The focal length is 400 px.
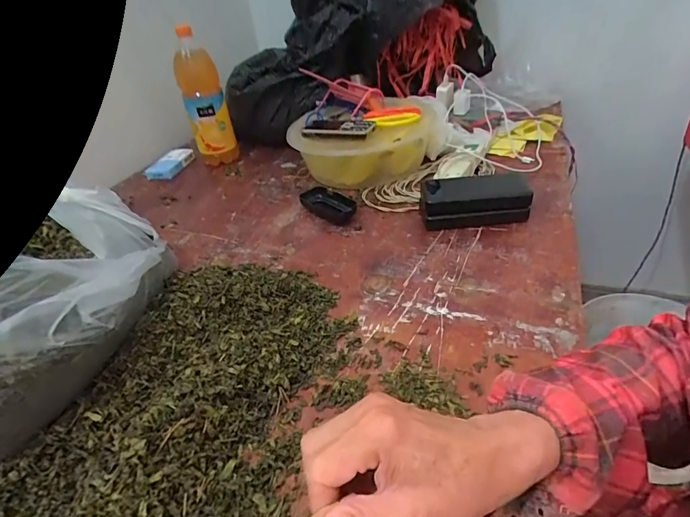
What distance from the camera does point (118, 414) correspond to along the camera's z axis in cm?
38.2

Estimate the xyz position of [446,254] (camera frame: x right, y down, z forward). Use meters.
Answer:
(0.143, -0.006, 0.561)

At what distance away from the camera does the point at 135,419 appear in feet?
1.151

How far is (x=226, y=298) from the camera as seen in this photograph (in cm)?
45.8

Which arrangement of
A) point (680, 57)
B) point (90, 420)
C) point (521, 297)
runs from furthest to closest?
point (680, 57)
point (521, 297)
point (90, 420)

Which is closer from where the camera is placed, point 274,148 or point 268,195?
point 268,195

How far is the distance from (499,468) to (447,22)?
95.9cm

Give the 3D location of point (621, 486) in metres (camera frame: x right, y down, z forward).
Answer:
(0.194, 0.160, 0.280)

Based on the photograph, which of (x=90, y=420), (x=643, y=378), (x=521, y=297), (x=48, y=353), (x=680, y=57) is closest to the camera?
(x=643, y=378)

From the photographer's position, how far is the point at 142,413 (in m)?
0.356

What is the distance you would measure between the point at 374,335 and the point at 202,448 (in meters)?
0.207

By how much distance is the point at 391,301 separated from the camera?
50.3 centimetres

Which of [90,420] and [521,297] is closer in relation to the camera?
[90,420]

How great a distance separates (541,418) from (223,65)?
167.5cm

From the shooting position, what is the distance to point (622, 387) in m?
0.283

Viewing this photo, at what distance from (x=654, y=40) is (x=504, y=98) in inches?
10.63

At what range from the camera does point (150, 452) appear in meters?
0.333

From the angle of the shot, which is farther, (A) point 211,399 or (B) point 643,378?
(A) point 211,399

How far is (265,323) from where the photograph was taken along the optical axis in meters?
0.472

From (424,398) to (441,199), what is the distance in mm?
304

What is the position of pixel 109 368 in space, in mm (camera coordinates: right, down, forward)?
(-232, 108, 394)

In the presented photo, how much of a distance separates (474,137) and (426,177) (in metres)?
0.152

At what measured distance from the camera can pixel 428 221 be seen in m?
0.599
